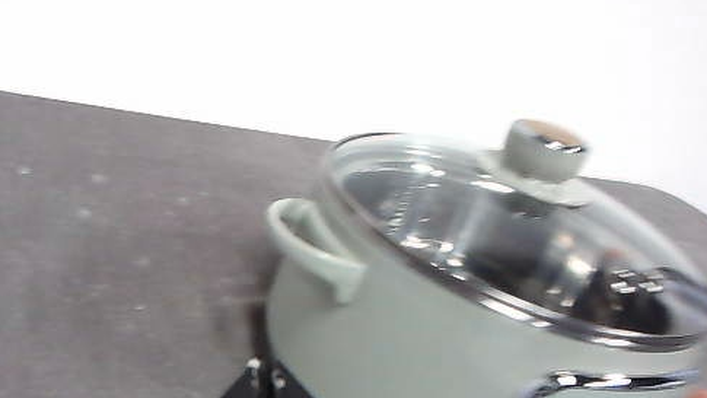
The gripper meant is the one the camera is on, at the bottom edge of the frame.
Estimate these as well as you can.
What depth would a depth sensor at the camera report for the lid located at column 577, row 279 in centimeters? About 43.0 centimeters.
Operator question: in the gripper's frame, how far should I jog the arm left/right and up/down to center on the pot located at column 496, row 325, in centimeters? Right 10.5 centimeters; down 6.7 centimeters.
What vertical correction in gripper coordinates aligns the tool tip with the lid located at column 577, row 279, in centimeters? Down 9.6 centimeters.
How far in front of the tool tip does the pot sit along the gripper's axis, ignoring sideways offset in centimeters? About 15.7 centimeters.
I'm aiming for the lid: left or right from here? Right.
